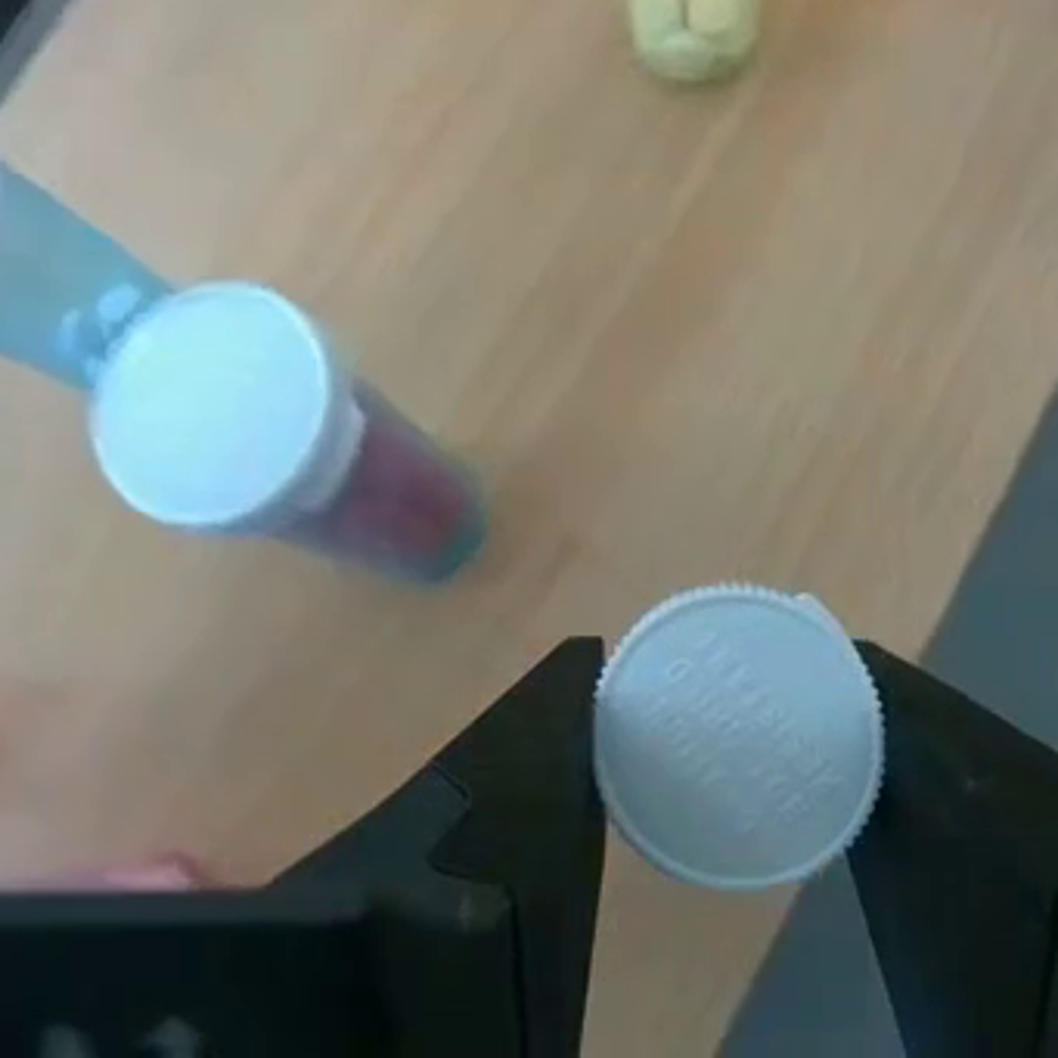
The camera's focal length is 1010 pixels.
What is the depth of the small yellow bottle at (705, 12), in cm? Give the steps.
Actual span ~ 2.1 cm
Opposite edges: (628, 12), (758, 12)
Span in the image = 758 - 628 = 130 px
Depth = focal length * actual span / span in the image = 1010 * 2.1 / 130 = 16.3 cm
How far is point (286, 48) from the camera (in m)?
0.18
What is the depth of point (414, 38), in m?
0.18
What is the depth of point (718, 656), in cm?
8.8
